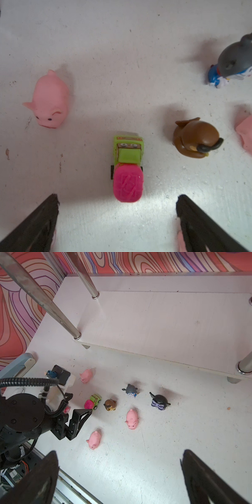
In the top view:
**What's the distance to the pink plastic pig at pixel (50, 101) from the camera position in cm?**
12.5

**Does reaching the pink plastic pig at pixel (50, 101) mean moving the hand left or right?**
left

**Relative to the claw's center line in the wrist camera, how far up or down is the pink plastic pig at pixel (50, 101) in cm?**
4.8 up

